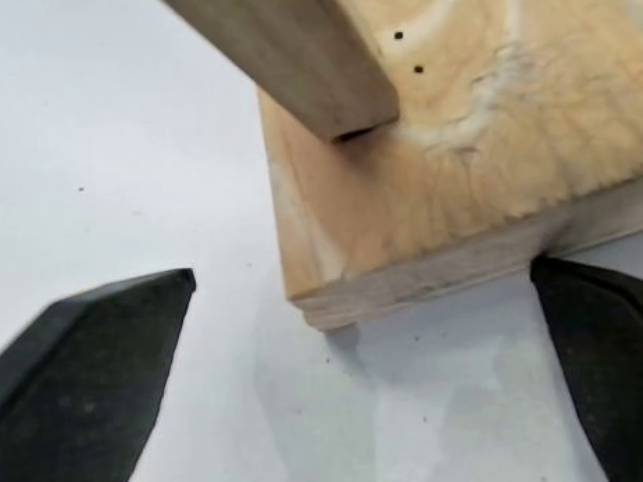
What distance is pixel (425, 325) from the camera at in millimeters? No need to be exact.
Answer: 110 mm
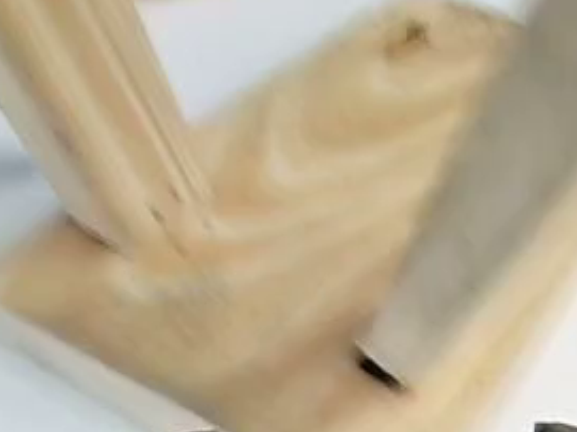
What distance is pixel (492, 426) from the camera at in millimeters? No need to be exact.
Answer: 168 mm
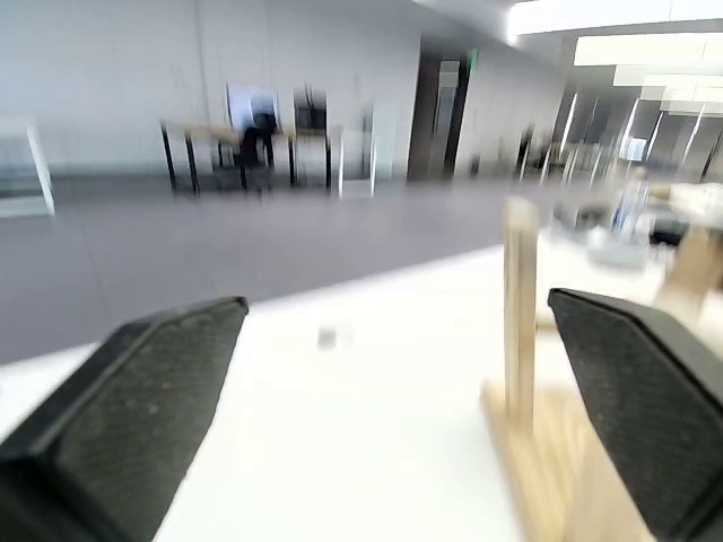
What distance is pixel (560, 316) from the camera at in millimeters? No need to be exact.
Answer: 92 mm
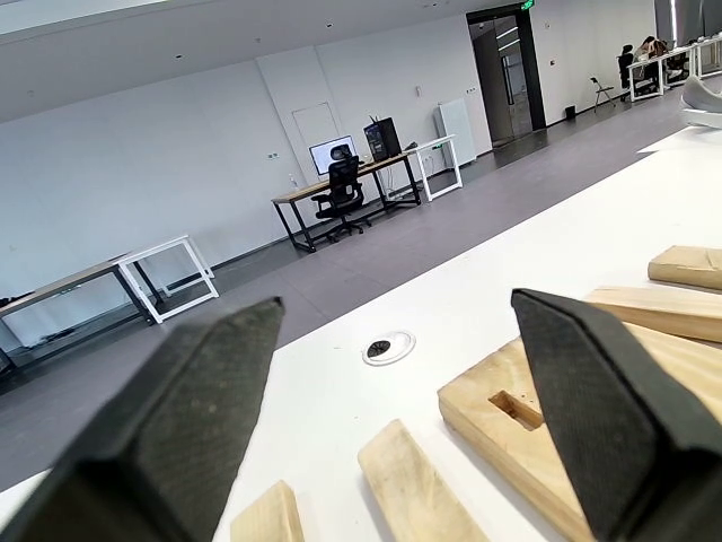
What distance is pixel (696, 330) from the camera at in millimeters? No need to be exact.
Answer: 240 mm
